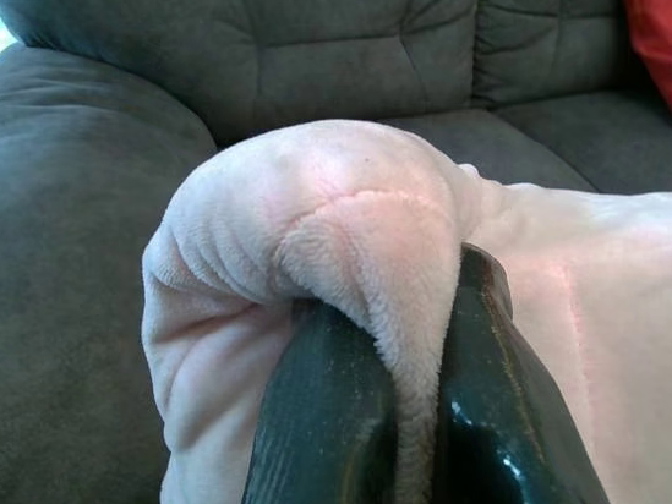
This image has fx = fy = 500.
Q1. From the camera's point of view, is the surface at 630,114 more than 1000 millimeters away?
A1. No

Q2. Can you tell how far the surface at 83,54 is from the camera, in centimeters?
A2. Looks like 61.2 centimeters.

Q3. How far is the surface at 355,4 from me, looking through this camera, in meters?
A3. Around 0.676 meters.

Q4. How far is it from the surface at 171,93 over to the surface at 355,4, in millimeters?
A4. ~281 millimeters

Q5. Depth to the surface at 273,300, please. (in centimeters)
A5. Approximately 8.3 centimeters.

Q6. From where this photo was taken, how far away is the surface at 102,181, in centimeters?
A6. It's about 42.4 centimeters away.

